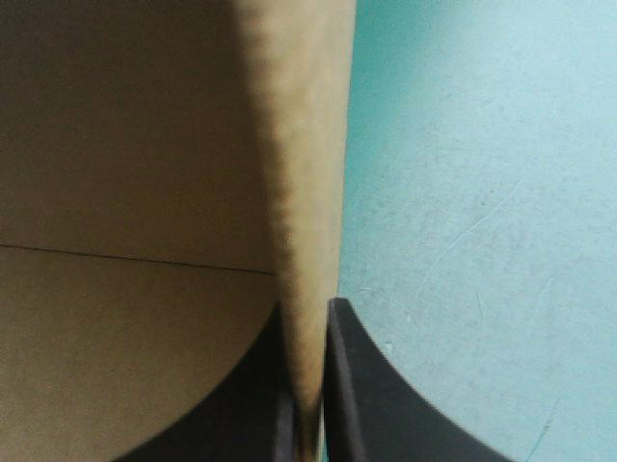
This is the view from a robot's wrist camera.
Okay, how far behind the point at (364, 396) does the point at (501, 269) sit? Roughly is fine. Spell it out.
fifteen centimetres
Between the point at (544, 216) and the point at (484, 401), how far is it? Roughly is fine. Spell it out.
ten centimetres
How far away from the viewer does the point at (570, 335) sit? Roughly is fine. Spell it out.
twenty-one centimetres
